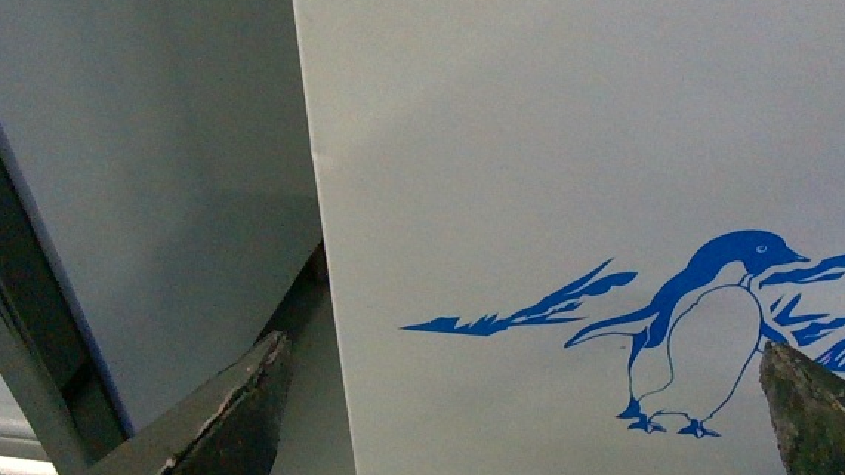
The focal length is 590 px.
Q1. From the jaws, how far left or right is the penguin decal seen at <709, 338>? (Unit: millimeters)
A1. right: 102 millimetres

Q2. Determine the axial distance between the fingertips and the penguin decal seen at <709, 338>. (Unit: millimeters)
A2. about 137 millimetres

